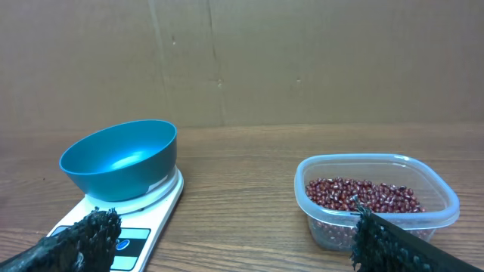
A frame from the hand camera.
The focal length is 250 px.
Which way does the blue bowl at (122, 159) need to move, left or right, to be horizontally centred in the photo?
Right
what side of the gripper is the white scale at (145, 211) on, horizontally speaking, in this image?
Left
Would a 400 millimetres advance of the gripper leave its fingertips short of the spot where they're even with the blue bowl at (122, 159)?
No
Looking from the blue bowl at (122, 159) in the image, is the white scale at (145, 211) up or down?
Down
